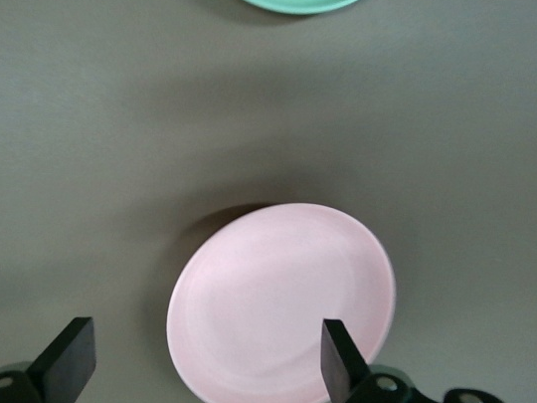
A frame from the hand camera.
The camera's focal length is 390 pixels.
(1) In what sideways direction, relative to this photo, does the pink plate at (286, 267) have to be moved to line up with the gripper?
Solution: Left
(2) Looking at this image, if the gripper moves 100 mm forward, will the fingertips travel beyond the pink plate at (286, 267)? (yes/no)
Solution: No
